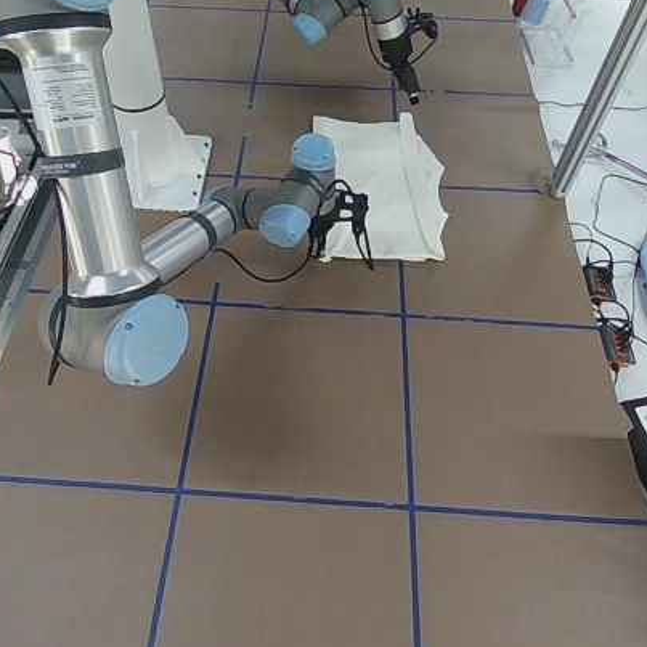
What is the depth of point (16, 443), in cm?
106.6
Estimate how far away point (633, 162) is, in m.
1.66
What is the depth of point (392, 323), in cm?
122.4
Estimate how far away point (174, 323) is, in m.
0.73
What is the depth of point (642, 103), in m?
1.84
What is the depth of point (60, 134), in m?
0.63
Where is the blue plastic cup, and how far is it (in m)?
(533, 12), 1.970 m
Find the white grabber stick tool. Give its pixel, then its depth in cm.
(599, 145), 166.6 cm
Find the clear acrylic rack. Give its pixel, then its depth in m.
(551, 42), 1.975 m
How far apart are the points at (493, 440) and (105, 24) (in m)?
0.89
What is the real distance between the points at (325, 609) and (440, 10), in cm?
186.6
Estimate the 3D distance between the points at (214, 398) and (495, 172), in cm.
91.9
